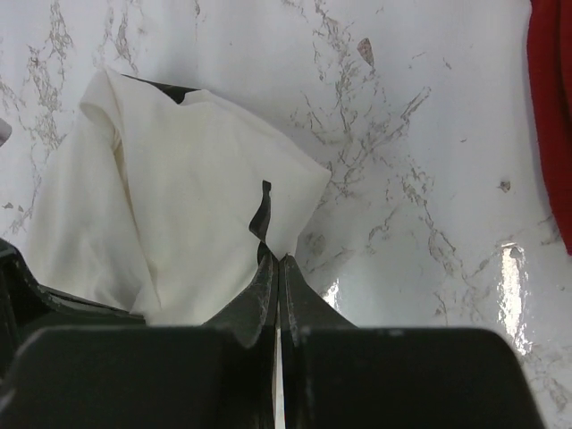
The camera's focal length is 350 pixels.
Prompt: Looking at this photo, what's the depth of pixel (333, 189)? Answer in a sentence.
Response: The camera is 7.6 inches from pixel (333, 189).

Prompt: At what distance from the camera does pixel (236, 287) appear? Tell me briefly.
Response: Maybe 8.3 inches.

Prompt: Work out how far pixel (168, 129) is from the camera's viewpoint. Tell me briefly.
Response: Somewhere near 8.7 inches.

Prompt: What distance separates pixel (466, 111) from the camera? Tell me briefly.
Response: Looks like 6.4 inches.

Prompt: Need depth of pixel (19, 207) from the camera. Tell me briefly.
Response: Approximately 13.0 inches.

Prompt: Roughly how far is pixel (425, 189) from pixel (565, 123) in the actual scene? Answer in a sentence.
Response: My estimate is 2.3 inches.

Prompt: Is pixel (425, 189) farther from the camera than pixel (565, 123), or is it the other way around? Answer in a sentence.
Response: It's pixel (425, 189).

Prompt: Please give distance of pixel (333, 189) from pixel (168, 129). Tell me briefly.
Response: About 4.5 inches, straight-line.

